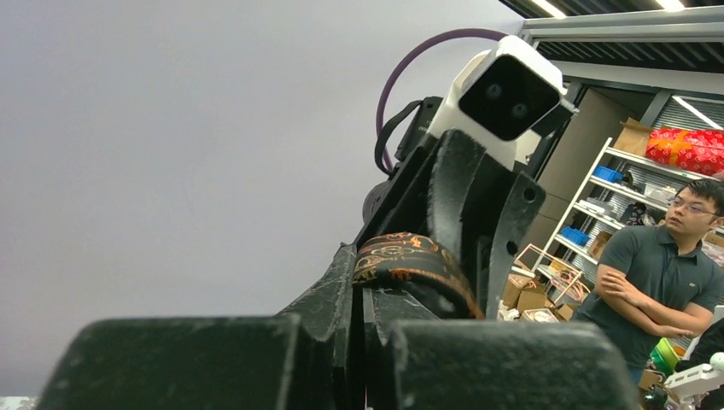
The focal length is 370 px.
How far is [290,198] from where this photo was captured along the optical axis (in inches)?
27.37

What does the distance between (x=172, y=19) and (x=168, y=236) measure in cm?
35.3

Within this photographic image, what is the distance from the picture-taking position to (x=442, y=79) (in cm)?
69.9

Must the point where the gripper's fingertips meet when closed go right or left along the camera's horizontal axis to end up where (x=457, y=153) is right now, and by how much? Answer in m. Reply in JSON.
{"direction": "right", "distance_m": 0.049}

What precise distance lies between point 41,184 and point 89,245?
4.70 inches

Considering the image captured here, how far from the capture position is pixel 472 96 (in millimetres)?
206

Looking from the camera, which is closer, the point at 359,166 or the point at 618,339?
the point at 359,166

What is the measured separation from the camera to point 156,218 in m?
0.629

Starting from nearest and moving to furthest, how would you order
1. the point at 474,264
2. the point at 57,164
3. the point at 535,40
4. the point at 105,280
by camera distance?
the point at 474,264 < the point at 57,164 < the point at 105,280 < the point at 535,40

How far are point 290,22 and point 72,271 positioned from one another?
1.821ft

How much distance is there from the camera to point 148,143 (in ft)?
1.893

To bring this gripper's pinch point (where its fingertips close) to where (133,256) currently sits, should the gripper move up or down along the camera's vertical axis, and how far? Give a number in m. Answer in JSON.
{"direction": "down", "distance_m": 0.066}

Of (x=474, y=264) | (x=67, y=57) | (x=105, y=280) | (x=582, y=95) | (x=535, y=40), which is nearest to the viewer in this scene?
(x=474, y=264)

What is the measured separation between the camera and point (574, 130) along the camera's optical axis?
4416 millimetres

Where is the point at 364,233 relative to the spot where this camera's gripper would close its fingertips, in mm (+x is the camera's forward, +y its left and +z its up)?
(53, -2, 5)

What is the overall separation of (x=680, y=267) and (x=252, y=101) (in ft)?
5.604

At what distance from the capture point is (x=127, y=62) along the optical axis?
525mm

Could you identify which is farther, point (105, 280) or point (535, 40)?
point (535, 40)

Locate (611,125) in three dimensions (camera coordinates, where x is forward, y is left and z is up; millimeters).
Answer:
(4230, -2887, 975)

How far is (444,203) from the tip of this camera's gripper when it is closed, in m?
0.050

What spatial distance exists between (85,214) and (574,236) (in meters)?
4.318

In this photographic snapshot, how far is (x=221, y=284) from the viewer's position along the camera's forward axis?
2.373 ft

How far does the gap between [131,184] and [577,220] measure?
4.430 m

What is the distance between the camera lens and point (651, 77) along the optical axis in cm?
382.0

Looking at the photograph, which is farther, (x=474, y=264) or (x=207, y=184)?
(x=207, y=184)

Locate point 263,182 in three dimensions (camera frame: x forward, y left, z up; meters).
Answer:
(0.664, 0.182, 0.048)

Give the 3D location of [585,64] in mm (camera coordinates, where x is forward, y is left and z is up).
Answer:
(4235, -2583, 1683)
